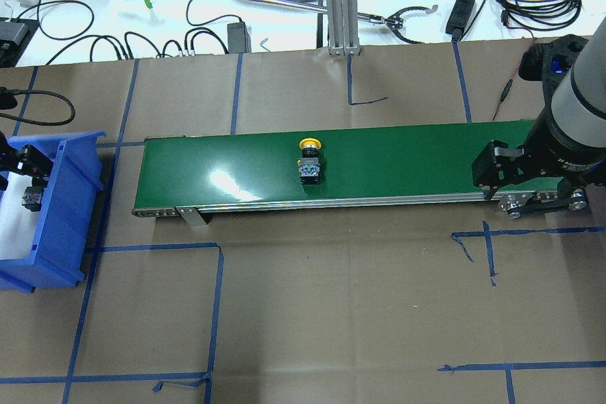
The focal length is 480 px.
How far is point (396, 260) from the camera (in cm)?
86.1
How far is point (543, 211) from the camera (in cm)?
86.0
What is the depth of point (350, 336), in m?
0.808
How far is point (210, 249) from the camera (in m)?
0.898
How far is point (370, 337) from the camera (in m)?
0.804
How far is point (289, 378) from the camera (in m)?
0.790
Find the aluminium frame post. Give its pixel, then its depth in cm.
(343, 16), 97.8 cm
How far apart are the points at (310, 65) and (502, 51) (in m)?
0.424
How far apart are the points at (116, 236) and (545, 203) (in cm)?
79.1
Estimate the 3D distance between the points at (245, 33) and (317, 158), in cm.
56.0
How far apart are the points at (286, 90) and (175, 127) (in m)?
0.251
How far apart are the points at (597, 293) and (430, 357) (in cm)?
31.2
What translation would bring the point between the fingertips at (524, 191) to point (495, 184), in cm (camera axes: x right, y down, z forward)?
-5.1, -0.3, -4.7
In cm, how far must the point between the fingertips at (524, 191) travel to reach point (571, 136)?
18.0
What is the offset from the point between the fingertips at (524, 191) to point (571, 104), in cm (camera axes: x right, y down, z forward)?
-3.5, -5.0, -19.6
